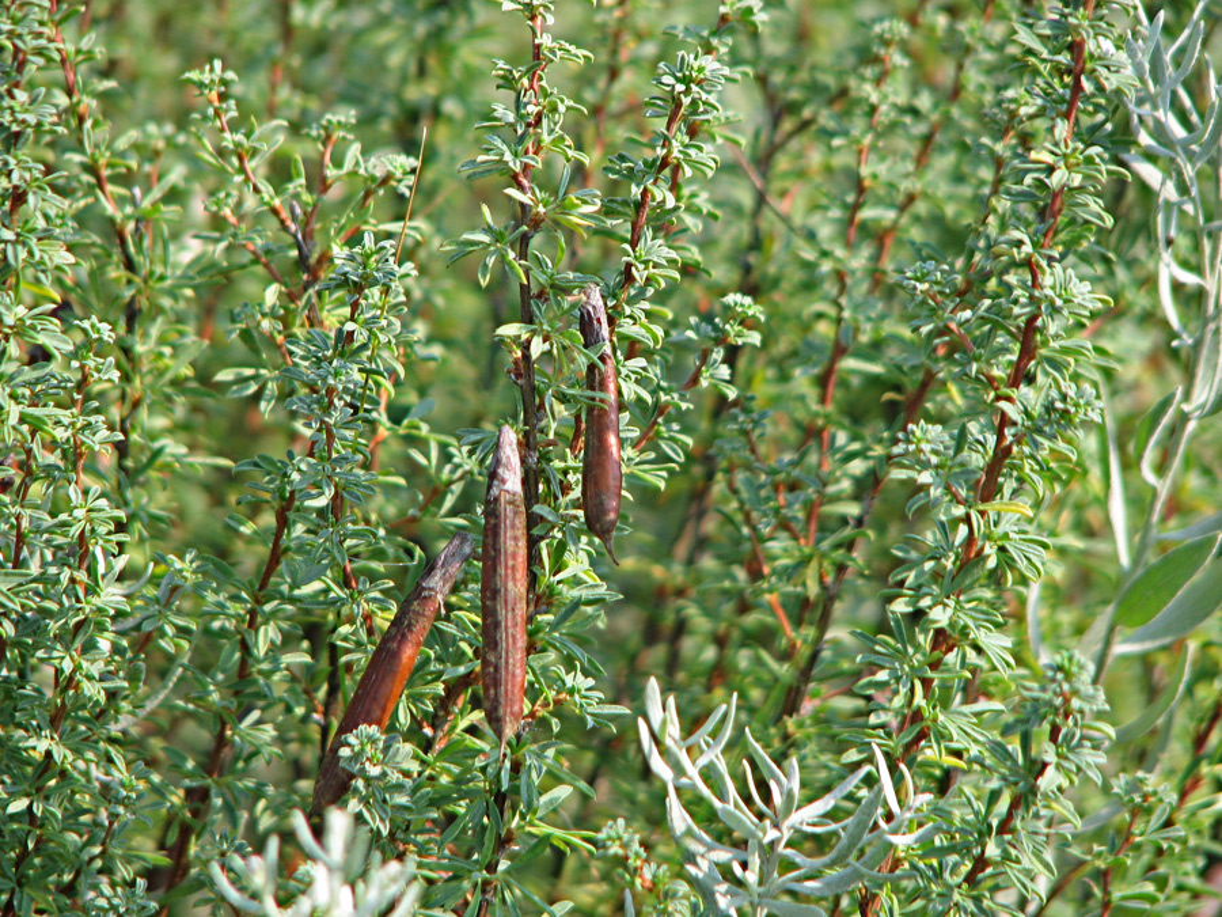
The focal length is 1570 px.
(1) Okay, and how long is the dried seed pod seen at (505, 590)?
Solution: It comes to about 5 centimeters.
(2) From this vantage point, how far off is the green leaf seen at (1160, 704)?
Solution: It's 30 centimeters away.
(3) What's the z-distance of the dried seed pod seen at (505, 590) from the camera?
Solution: About 25 centimeters from the camera.
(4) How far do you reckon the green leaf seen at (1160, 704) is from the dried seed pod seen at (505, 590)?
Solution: Close to 13 centimeters.
